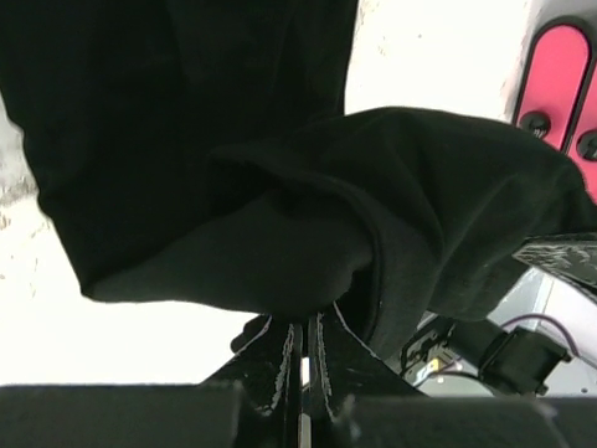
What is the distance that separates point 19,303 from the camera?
265 millimetres

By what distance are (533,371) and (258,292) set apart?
516mm

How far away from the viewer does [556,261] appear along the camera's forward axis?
19.6 centimetres

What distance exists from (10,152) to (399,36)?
263mm

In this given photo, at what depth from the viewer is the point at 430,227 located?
147 mm

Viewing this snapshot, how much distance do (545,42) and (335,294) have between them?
0.44 metres

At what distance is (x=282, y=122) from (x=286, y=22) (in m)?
0.06

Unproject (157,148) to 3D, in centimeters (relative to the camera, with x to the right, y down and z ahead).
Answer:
(-7.7, -4.1, 26.7)

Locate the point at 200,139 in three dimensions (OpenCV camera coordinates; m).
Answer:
(-0.056, -0.048, 0.279)

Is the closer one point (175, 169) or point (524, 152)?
point (524, 152)

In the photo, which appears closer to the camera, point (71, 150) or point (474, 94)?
point (71, 150)

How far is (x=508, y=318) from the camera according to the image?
2.615ft

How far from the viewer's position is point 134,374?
34.0cm

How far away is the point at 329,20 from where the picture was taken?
11.85 inches

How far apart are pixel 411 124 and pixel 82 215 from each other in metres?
0.17

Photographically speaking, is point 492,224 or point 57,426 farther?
point 492,224

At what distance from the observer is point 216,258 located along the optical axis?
143 mm

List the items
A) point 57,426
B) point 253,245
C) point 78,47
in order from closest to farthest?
point 57,426 → point 253,245 → point 78,47

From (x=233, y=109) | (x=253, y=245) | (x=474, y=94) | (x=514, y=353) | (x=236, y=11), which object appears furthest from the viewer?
(x=514, y=353)

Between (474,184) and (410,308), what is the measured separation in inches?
1.93

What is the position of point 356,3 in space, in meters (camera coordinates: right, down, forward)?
(0.037, -0.139, 0.307)

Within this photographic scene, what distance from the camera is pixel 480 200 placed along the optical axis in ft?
0.54

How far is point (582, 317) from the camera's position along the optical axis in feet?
2.68
